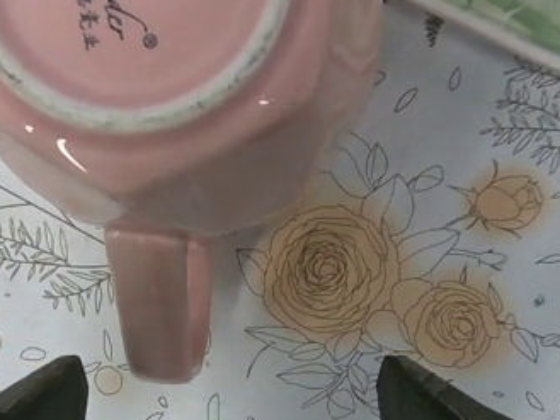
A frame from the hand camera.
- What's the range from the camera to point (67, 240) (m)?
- 0.204 m
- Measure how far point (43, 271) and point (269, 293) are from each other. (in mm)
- 71 mm
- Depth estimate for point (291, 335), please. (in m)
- 0.204 m
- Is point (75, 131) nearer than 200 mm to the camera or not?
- yes
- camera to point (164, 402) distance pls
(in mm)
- 204 mm
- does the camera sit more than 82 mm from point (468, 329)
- yes
